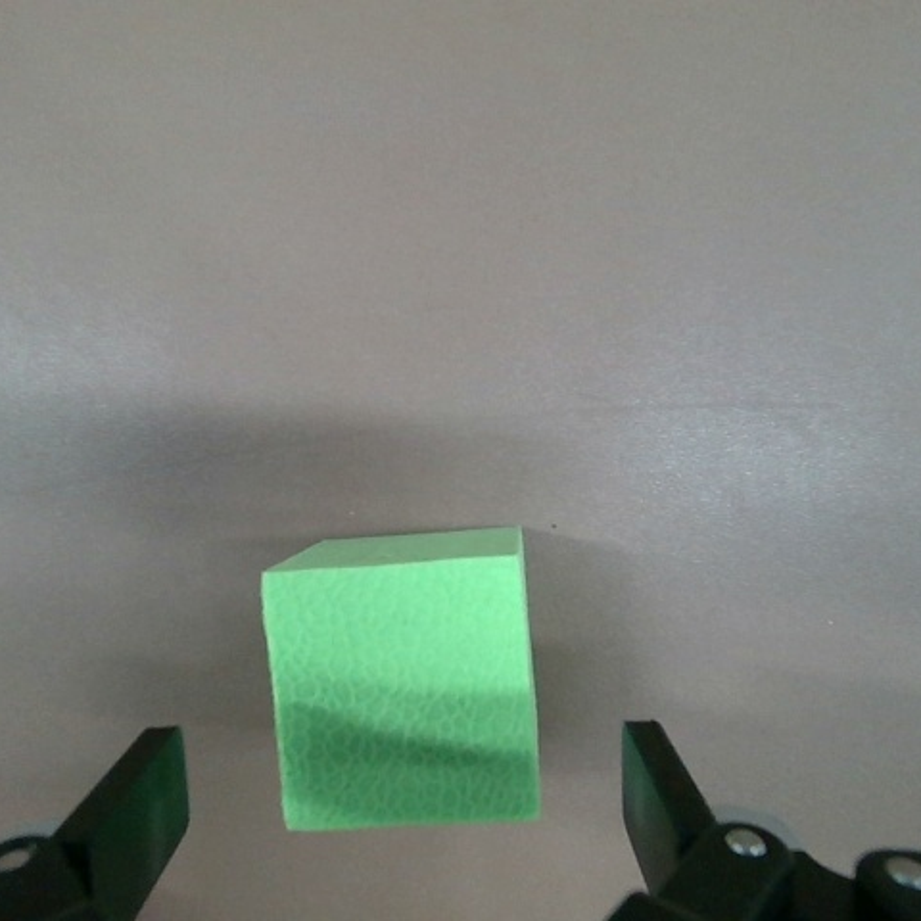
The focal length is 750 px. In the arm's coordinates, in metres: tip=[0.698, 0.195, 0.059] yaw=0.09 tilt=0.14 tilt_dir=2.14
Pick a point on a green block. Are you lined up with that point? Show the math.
Green block: at (398, 634)
Spot straight below the gripper: (406, 733)
Offset right in the image ≈ -0.001 m
Offset up in the image ≈ 0.022 m
Image right, in the arm's axes = (cos(yaw), sin(yaw)) = (cos(0.09), sin(0.09)) = (0.996, 0.090)
Image up, in the arm's axes = (-sin(yaw), cos(yaw)) = (-0.090, 0.996)
Move = offset right · image right + offset up · image up = -0.001 · (0.996, 0.090) + 0.022 · (-0.090, 0.996) = (-0.003, 0.022) m
New position = tip + move = (0.698, 0.195) + (-0.003, 0.022) = (0.695, 0.217) m
Distance to move = √((-0.003)² + 0.022²) = 0.022 m
Lined up (within 0.02 m)? 0.022 ≥ 0.02, so no
